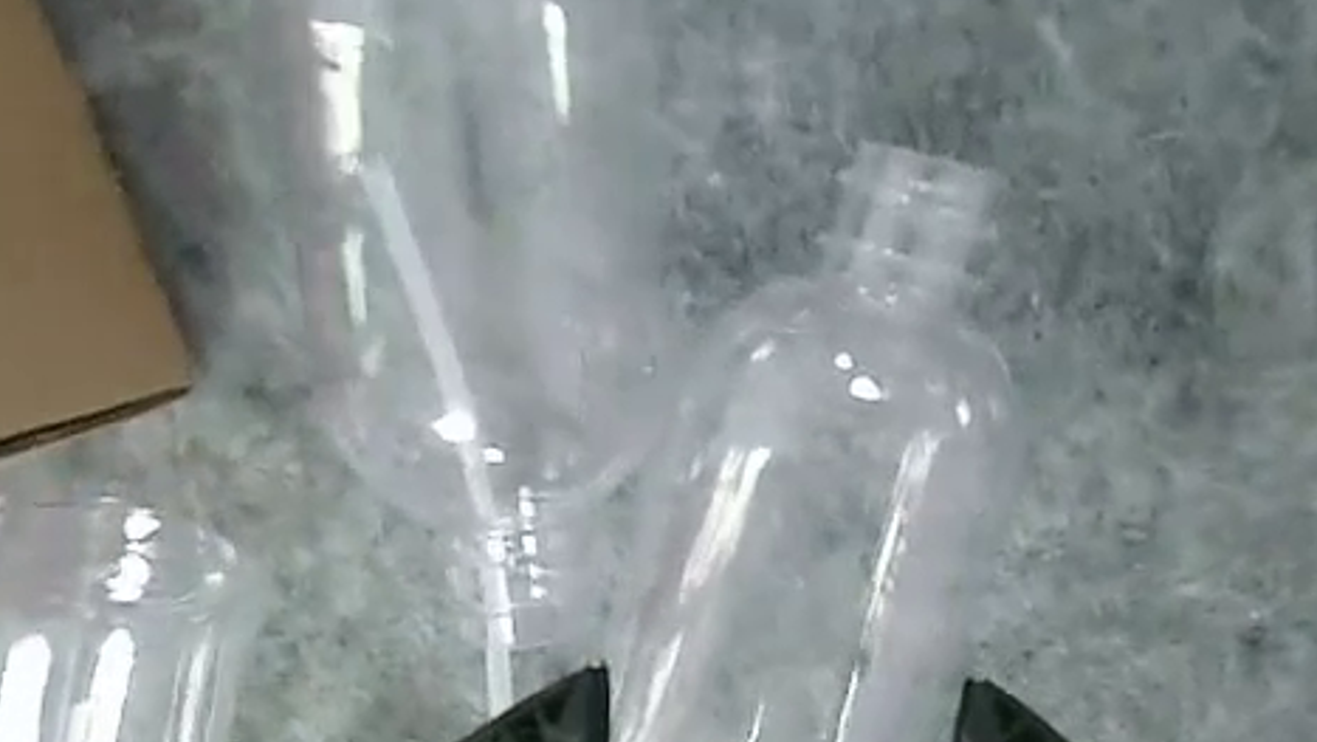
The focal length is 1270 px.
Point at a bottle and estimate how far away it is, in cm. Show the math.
Position in the image: (816, 500)
Opposite edges: (635, 594), (962, 656)
Size in the image = √((962 - 635)² + (656 - 594)²) = 333 px
Actual size ≈ 4.6 cm
Depth = focal length · actual size / size in the image = 1270 · 4.6 / 333 = 17.5 cm
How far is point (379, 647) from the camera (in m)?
0.186
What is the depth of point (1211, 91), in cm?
15.6
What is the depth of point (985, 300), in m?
0.164
